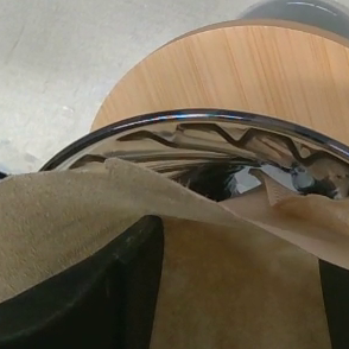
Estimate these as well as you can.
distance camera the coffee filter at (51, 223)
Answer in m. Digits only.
0.115
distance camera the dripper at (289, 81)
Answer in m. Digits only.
0.143
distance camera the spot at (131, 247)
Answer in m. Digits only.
0.118
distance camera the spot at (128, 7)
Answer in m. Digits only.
0.295
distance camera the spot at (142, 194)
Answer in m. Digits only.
0.111
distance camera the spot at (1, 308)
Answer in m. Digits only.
0.089
